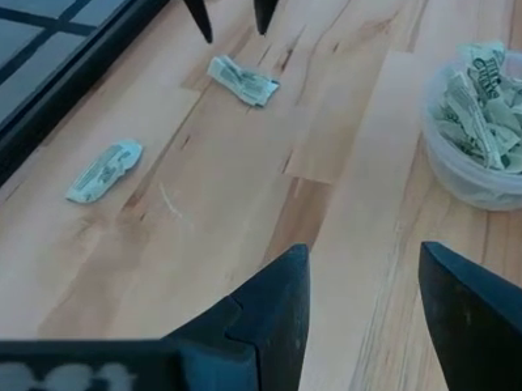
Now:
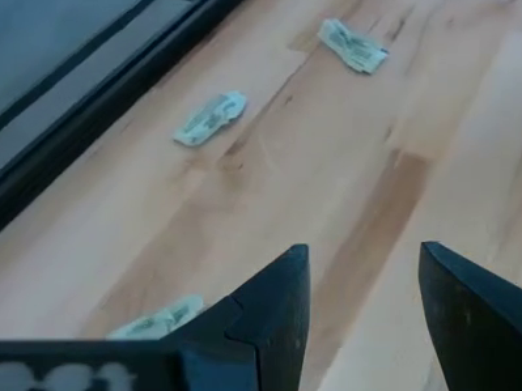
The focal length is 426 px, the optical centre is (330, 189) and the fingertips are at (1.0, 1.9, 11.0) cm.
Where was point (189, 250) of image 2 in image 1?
[95, 313]
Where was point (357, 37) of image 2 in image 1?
[247, 71]
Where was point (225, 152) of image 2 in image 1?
[124, 204]
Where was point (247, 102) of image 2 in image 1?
[143, 150]
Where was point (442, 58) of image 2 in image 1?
[330, 83]
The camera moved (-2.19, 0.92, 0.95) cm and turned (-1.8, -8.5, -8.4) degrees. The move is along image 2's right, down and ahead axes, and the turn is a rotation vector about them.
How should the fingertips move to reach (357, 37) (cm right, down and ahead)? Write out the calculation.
Same point in image 1: (247, 71)
Lens distortion: small
With the camera's turn undone = (247, 71) rotated by (1.8, 8.5, 8.4) degrees = (329, 52)
Shift in x = 329 − 357 = -28 px
Pixels from centre = 329 − 330 = -1 px
Depth = (focal length × move right − pixels from centre × move ahead) / shift = (426 × (-2.19) − (-1) × 0.95) / (-28) = (-932.94 − (-0.95)) / (-28) = -931.99 / (-28) = 33.3 cm
Right of the camera = (x − centre x) × depth / focal length = (357 − 330) × 33.3 / 426 = 2.1 cm
Down from the camera = (y − centre y) × depth / focal length = (37 − 189) × 33.3 / 426 = -11.9 cm
From the fingertips = (right, down, depth) − fingertips = (2.1, -11.9, 33.3) − (1.0, 1.9, 11.0) = (1.1, -13.8, 22.3) cm
Between the fingers? no
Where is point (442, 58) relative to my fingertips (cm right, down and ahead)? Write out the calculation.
Same point in image 1: (330, 83)
Lens distortion: small
With the camera's turn undone = (330, 83) rotated by (1.8, 8.5, 8.4) degrees = (411, 73)
Shift in x = 411 − 442 = -31 px
Pixels from centre = 411 − 330 = 81 px
Depth = (focal length × move right − pixels from centre × move ahead) / shift = (426 × (-2.19) − 81 × 0.95) / (-31) = (-932.94 − 76.95) / (-31) = -1009.89 / (-31) = 32.6 cm
Right of the camera = (x − centre x) × depth / focal length = (442 − 330) × 32.6 / 426 = 8.6 cm
Down from the camera = (y − centre y) × depth / focal length = (58 − 189) × 32.6 / 426 = -10.0 cm
From the fingertips = (right, down, depth) − fingertips = (8.6, -10.0, 32.6) − (1.0, 1.9, 11.0) = (7.6, -11.9, 21.6) cm
Between the fingers? no
